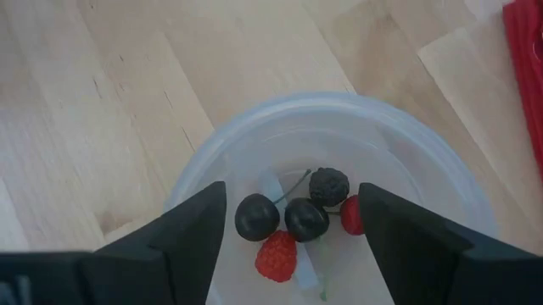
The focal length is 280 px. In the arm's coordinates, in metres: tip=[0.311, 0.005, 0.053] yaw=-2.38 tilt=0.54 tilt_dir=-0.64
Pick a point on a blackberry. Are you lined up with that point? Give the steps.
Blackberry: pixel (328, 185)
Spot straight below the gripper: (298, 198)
Error right in the image ≈ 0.017 m
Error up in the image ≈ 0.007 m
Image right, in the arm's axes = (cos(yaw), sin(yaw)) = (cos(-2.38), sin(-2.38)) = (-0.724, -0.690)
Image up, in the arm's axes = (-sin(yaw), cos(yaw)) = (0.690, -0.724)
Move = error right · image right + error up · image up = 0.017 · (-0.724, -0.690) + 0.007 · (0.690, -0.724) = (-0.007, -0.017) m
New position = tip + move = (0.311, 0.005) + (-0.007, -0.017) = (0.304, -0.012) m
Length of the move = √((-0.007)² + (-0.017)²) = 0.018 m
Lined up (within 0.02 m)? 0.018 < 0.02, so yes
